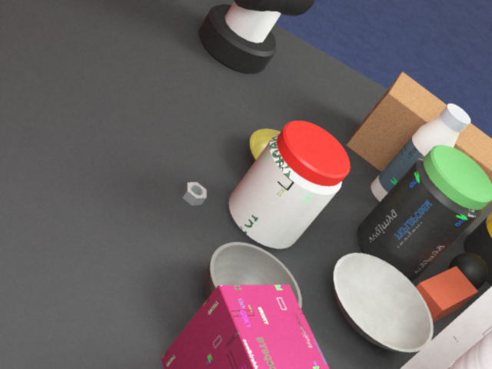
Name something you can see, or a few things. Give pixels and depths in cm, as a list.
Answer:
- bowl (382, 304): 76.2 cm
- block (446, 292): 78.6 cm

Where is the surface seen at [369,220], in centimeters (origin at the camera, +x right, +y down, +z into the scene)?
(12.4, 3.6, 80.6)

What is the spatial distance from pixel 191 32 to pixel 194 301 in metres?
0.407

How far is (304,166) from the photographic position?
0.678m

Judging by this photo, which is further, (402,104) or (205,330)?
(402,104)

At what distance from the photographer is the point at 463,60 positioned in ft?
12.596

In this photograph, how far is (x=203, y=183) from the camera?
0.758m

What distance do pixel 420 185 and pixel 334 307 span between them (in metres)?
0.140

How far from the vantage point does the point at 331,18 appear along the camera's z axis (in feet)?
11.071

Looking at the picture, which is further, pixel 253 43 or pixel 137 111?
pixel 253 43

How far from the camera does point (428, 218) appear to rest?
29.57 inches

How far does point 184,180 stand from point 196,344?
228 mm

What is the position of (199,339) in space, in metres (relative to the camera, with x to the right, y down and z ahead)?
(-0.032, 0.106, 0.549)

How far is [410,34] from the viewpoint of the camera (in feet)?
12.210

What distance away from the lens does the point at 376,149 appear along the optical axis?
3.062 feet

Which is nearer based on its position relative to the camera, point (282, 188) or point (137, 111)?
point (282, 188)

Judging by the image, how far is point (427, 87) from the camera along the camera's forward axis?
3388 mm

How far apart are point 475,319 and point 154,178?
0.306 meters
